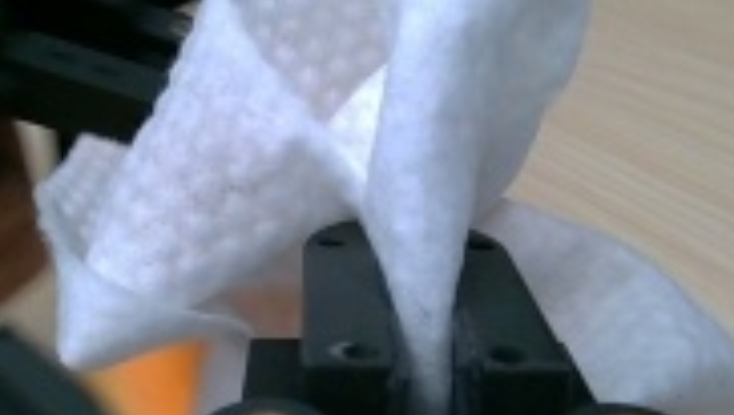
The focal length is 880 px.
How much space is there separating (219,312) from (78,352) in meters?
0.018

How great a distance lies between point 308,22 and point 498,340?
0.150 feet

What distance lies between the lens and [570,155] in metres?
0.375

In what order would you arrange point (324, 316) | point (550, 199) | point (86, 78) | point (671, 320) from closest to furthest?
1. point (324, 316)
2. point (671, 320)
3. point (86, 78)
4. point (550, 199)

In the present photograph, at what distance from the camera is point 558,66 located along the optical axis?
10.0 centimetres

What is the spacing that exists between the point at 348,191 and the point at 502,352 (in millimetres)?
29

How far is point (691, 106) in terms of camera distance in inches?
15.21

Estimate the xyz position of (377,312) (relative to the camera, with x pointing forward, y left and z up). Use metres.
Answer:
(0.083, -0.001, -0.010)

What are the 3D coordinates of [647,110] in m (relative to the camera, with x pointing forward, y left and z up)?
(0.390, -0.121, 0.042)

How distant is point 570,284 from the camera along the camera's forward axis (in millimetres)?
112

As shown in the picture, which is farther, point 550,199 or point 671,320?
point 550,199

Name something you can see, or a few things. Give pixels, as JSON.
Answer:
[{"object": "white embossed tissue", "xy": [364, 82]}]

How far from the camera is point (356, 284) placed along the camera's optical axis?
0.089 meters

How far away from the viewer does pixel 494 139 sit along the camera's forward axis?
99 millimetres

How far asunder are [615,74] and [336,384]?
371 mm

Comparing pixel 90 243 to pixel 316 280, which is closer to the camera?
pixel 316 280

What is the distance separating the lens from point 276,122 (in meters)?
0.098

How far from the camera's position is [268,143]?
99mm
